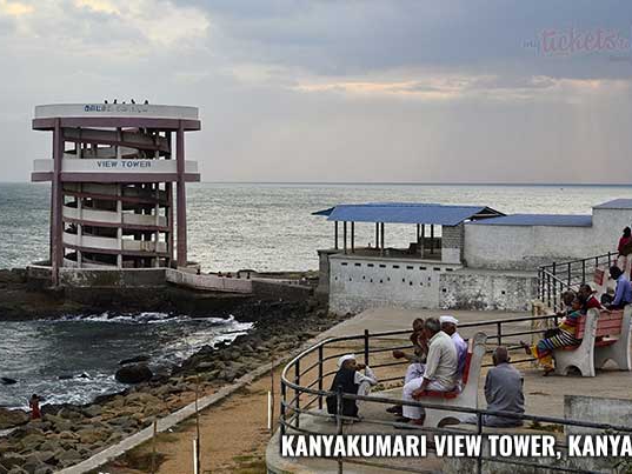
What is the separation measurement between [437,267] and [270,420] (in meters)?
17.1

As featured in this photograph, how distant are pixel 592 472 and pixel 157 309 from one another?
1491 inches

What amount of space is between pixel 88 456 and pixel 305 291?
2635cm

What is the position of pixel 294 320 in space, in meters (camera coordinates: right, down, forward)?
(-0.77, 3.03, 38.50)

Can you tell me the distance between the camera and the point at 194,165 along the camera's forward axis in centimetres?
4955

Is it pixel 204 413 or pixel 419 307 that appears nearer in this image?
pixel 204 413

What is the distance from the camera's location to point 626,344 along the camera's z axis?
47.1 ft

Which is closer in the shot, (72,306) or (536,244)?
(536,244)

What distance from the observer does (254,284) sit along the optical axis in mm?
45717

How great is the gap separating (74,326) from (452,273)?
1803 cm

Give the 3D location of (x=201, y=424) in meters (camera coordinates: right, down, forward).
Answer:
(-1.82, 2.98, 16.87)

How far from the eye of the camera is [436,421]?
11.4 metres

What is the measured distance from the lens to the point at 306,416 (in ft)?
40.8

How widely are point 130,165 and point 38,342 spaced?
10.8 m

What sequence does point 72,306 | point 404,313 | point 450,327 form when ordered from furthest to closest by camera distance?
point 72,306, point 404,313, point 450,327

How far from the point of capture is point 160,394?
78.2 ft

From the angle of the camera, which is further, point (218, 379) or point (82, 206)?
point (82, 206)

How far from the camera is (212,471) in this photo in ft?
45.2

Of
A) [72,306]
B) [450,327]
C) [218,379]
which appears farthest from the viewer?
[72,306]

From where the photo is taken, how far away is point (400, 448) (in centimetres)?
1084

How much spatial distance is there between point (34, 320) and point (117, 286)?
13.0 ft

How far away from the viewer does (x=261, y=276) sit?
50878 mm

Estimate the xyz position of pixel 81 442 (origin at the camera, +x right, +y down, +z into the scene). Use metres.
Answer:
(-4.22, 3.71, 19.02)
